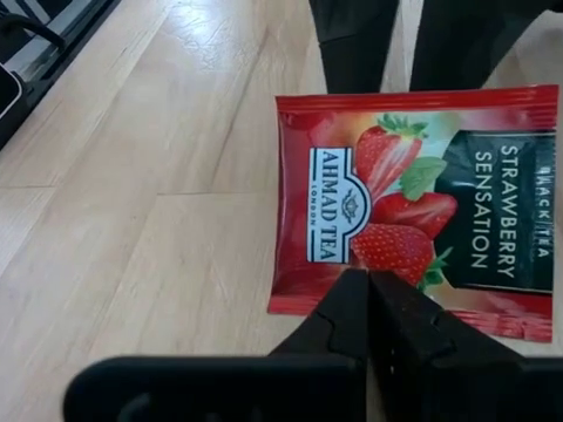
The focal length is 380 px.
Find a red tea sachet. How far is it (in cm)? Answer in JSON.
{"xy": [418, 210], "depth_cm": 10.2}
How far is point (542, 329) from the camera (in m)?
0.094
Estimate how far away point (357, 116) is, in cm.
10.5
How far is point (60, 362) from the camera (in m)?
0.107
